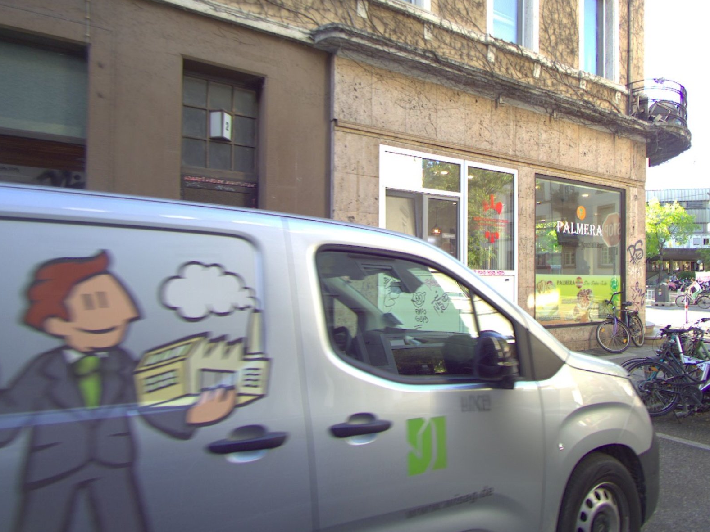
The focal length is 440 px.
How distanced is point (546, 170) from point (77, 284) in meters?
8.36

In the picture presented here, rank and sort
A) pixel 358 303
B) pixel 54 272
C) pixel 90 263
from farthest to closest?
1. pixel 358 303
2. pixel 90 263
3. pixel 54 272

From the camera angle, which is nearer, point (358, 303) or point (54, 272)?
point (54, 272)

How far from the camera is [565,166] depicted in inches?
329

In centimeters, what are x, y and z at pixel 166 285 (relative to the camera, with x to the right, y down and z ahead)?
(-58, 6, 141)

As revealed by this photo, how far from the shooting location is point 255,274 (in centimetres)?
153

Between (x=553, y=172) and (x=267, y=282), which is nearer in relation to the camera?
(x=267, y=282)

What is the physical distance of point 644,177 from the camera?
389 inches

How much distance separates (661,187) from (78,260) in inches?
3499

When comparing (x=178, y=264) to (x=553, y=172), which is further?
(x=553, y=172)

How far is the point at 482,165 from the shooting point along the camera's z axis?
24.4 ft

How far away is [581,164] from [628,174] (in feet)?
5.31

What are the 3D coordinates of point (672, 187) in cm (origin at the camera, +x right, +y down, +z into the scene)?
(5327, -1267, 7145)

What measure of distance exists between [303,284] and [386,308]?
1.95 meters

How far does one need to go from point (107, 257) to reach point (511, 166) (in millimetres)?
7608

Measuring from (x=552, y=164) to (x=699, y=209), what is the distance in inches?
3225

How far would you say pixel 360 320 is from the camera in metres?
3.33

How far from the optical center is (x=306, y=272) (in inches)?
63.8

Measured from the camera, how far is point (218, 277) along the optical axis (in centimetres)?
138

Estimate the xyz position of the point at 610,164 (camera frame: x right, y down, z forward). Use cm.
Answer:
(541, -207, 910)

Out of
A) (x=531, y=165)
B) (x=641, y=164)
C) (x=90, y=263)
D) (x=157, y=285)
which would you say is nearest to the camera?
(x=90, y=263)

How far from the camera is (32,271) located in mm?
1267

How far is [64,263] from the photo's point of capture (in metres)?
1.22
